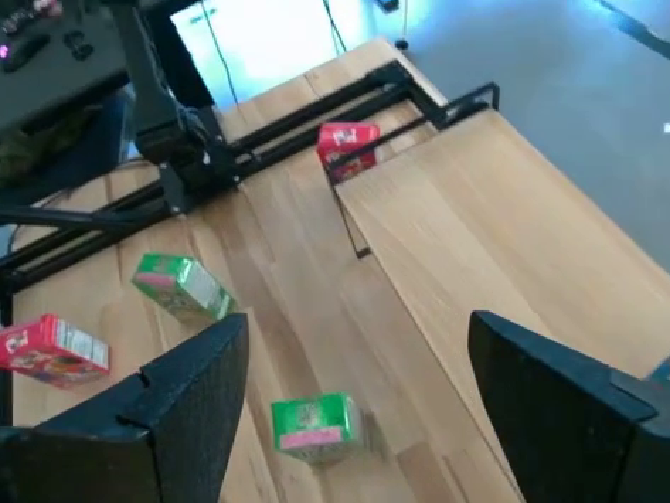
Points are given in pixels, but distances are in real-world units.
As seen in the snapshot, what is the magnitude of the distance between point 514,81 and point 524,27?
363mm

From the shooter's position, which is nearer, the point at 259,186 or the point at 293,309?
the point at 293,309

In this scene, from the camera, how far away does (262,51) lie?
3.119ft

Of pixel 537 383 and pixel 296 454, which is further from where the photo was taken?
pixel 296 454

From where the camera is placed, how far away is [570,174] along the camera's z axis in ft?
5.340

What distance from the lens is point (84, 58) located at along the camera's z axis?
94.3 cm

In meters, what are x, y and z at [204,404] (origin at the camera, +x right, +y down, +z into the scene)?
(-0.022, 0.026, 0.077)

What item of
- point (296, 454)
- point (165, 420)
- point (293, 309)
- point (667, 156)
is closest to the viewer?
point (165, 420)

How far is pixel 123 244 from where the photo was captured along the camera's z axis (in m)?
0.730

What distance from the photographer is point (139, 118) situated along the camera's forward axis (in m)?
0.601

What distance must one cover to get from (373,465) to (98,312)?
455 millimetres

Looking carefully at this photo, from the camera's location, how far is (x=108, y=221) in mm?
699

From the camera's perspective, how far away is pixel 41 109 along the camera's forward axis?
2.916 feet

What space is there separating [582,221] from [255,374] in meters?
0.397

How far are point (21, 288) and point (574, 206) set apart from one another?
798 mm

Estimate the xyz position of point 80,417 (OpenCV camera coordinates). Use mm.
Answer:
(-34, 22, 60)

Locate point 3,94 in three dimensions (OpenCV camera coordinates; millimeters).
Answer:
(-704, -334, 940)

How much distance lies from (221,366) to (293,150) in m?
0.692

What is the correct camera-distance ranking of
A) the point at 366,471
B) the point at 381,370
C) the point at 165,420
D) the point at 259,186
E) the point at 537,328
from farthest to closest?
the point at 259,186
the point at 381,370
the point at 366,471
the point at 537,328
the point at 165,420

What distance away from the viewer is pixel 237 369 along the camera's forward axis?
0.312ft

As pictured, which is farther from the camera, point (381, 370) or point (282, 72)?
point (282, 72)

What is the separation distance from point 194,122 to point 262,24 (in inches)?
18.38

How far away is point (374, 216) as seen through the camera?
47.2 cm
